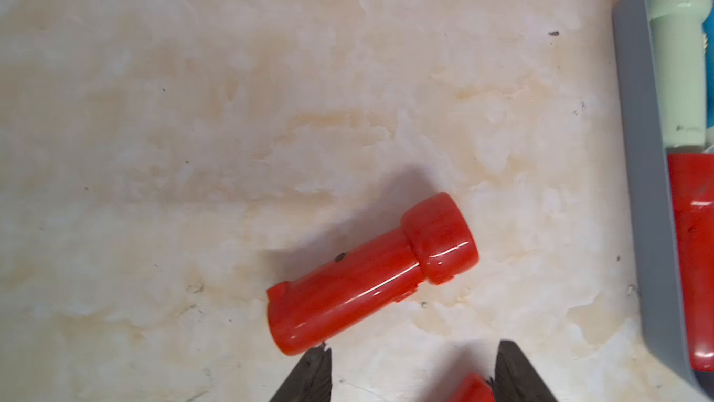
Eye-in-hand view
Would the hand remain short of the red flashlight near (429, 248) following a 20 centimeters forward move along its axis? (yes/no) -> no
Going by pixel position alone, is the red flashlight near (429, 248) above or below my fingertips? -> above
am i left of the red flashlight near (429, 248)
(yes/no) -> yes
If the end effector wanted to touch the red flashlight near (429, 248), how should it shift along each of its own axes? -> 1.3 centimeters to the right, 3.4 centimeters down, 8.9 centimeters forward
